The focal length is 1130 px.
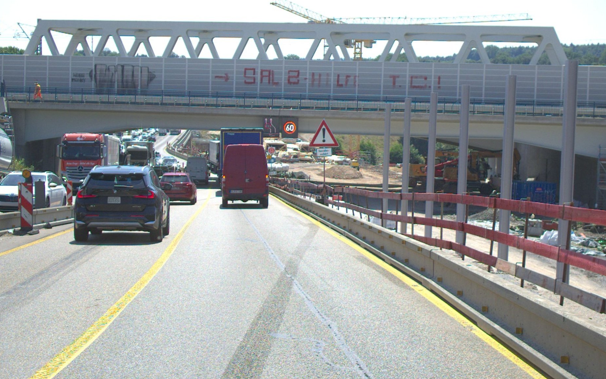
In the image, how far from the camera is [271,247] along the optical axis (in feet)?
74.4

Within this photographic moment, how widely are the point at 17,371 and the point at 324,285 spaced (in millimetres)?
7033

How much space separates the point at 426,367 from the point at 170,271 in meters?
8.61

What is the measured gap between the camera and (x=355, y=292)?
14.4 metres

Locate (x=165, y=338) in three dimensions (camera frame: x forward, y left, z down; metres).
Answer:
(10.29, 1.26, 1.36)

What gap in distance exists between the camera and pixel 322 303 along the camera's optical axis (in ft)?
42.8

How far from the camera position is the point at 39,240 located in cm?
2372

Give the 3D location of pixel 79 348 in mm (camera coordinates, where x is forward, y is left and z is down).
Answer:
(9587, 1906, 1341)

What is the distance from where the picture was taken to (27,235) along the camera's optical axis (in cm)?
2546

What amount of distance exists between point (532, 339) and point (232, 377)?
267 cm

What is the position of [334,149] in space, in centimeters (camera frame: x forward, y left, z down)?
(4239, -117, -150)

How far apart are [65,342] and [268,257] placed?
10067mm

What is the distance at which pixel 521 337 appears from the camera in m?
9.63

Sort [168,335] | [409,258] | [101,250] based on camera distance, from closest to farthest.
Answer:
[168,335]
[409,258]
[101,250]

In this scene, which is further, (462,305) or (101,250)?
(101,250)

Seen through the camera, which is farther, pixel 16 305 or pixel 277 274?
pixel 277 274

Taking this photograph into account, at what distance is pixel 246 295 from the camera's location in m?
13.9

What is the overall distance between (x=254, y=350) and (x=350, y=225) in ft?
61.6

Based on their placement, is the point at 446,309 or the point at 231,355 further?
the point at 446,309

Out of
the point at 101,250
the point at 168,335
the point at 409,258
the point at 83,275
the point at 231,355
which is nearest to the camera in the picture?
the point at 231,355

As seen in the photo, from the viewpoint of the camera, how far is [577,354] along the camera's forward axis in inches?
314

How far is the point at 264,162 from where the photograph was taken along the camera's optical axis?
46109mm

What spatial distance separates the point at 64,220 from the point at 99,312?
60.9ft
